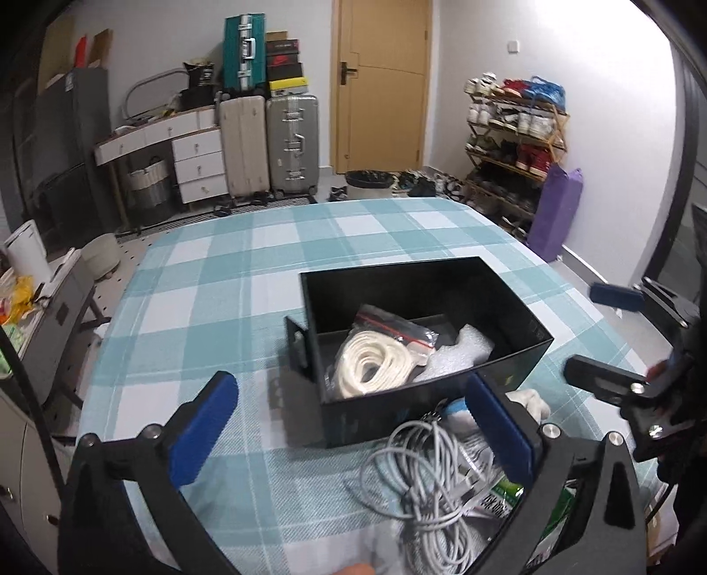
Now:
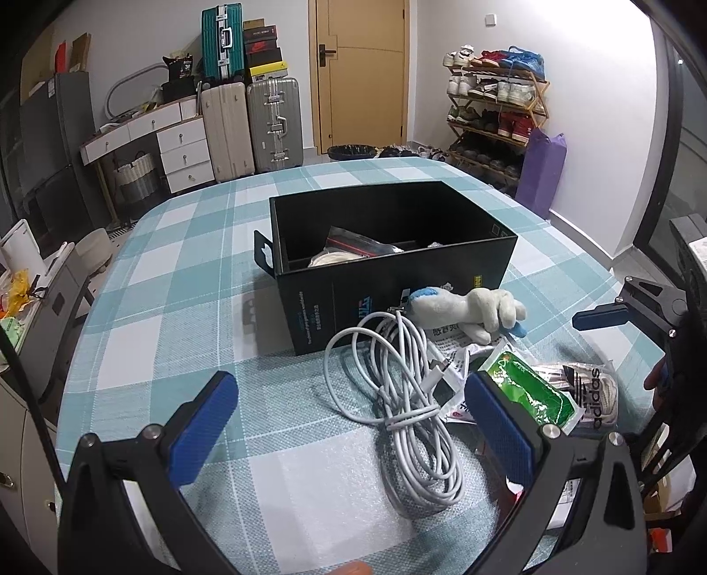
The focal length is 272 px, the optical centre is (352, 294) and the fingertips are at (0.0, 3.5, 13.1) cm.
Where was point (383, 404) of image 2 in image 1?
[410, 501]
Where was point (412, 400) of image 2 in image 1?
[440, 504]
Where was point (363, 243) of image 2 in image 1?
[395, 323]
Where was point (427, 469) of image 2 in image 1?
[445, 556]
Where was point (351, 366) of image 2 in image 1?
[382, 463]
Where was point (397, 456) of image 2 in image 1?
[421, 548]
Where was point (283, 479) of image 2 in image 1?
[314, 563]
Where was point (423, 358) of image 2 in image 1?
[453, 465]
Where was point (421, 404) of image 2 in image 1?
[448, 509]
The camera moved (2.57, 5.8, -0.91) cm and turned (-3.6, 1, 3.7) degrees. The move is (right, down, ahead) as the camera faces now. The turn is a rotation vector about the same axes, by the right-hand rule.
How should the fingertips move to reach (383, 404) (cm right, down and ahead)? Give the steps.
In image 1: (410, 501)
Lens distortion: too large to triangulate
Depth by eye: about 16.3 cm
Right of the camera: about 1.9 cm
Down from the camera: about 7.0 cm
From the fingertips = (right, down, depth) - fingertips = (1.9, 7.0, 16.3) - (0.0, 3.5, 13.1) = (1.9, 3.5, 3.2) cm
Is that point where the fingertips would close? no
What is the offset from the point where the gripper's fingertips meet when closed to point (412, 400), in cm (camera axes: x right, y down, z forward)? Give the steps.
In image 1: (440, 504)
Lens distortion: too large to triangulate
Depth by eye: about 13.9 cm
Right of the camera: about 3.3 cm
Down from the camera: about 5.8 cm
From the fingertips = (right, down, depth) - fingertips = (3.3, 5.8, 13.9) - (0.0, 3.5, 13.1) = (3.3, 2.3, 0.8) cm
Is that point where the fingertips would close? no
